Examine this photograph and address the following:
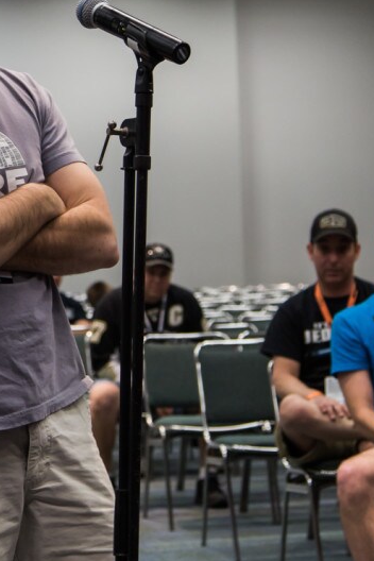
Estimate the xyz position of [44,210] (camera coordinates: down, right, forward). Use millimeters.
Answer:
(-106, -217, 2106)

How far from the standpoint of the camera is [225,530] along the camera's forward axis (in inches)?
253

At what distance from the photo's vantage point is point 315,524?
16.3ft

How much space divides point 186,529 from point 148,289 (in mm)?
1542

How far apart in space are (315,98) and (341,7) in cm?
132

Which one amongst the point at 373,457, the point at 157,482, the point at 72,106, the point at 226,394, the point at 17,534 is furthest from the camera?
the point at 72,106

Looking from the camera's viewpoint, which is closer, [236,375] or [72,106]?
[236,375]

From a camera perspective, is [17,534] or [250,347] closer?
[17,534]

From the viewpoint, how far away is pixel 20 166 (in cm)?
217

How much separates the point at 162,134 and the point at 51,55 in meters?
1.79

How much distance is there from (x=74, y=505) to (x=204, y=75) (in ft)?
55.3

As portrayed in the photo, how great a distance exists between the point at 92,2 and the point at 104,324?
5121 mm

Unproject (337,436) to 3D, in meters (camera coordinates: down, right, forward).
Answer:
(0.55, 0.53, 4.90)

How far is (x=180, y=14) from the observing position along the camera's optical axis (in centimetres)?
1855

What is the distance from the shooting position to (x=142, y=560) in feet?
19.2

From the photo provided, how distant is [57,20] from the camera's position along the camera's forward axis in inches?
715

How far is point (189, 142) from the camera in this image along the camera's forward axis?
733 inches

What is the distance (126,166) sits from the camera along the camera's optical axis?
1945 mm

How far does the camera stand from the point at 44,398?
2.10 metres

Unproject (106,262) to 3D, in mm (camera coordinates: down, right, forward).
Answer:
(-28, -129, 2232)

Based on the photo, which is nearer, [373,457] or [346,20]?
[373,457]

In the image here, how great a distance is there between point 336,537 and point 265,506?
37.6 inches

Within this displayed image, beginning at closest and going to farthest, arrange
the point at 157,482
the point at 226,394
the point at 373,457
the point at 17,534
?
1. the point at 17,534
2. the point at 373,457
3. the point at 226,394
4. the point at 157,482
